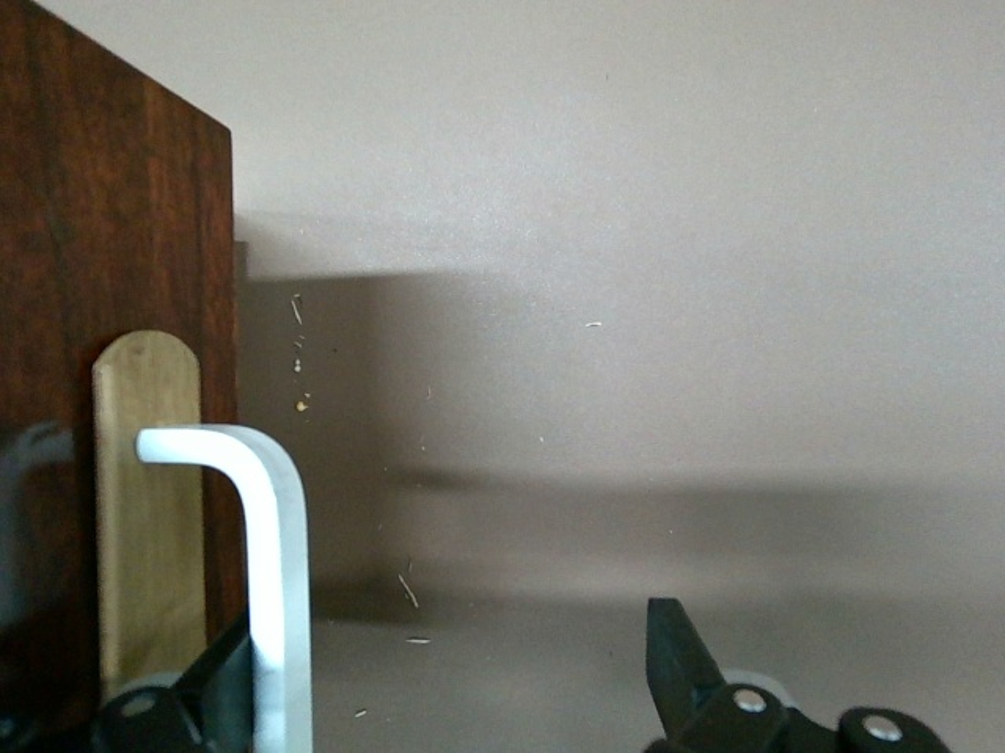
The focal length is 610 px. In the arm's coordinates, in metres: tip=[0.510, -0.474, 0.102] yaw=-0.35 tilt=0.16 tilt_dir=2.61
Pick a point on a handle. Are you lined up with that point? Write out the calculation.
Handle: at (263, 474)
Where the gripper would land: (521, 508)
Offset right in the image ≈ -0.033 m
Offset up in the image ≈ 0.047 m
Image right, in the arm's axes = (cos(yaw), sin(yaw)) = (cos(-0.35), sin(-0.35)) = (0.939, -0.343)
Image up, in the arm's axes = (-sin(yaw), cos(yaw)) = (0.343, 0.939)
Move = offset right · image right + offset up · image up = -0.033 · (0.939, -0.343) + 0.047 · (0.343, 0.939) = (-0.015, 0.055) m
Target = tip + move = (0.510, -0.474) + (-0.015, 0.055) = (0.495, -0.419) m
Length of the move = √((-0.015)² + 0.055²) = 0.057 m
Lined up (within 0.02 m)? 0.057 ≥ 0.02, so no
